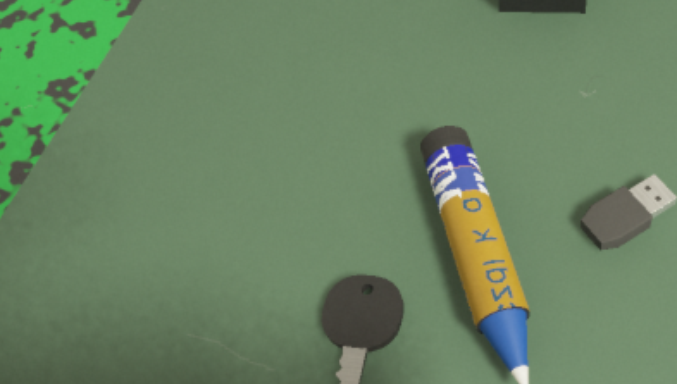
From the viewpoint of this photo, the marker at (x=478, y=247) is 10.0 inches away.
The estimated depth of the plug at (x=626, y=212) from the camera is 10.3 inches.
From the viewpoint of this photo, the key at (x=359, y=329) is 10.3 inches away.
In the real scene, the plug at (x=626, y=212) and the key at (x=359, y=329) are separated by 3.8 inches, point to point.
Seen from the camera, pixel (x=90, y=255) lies at a depth of 12.0 inches.
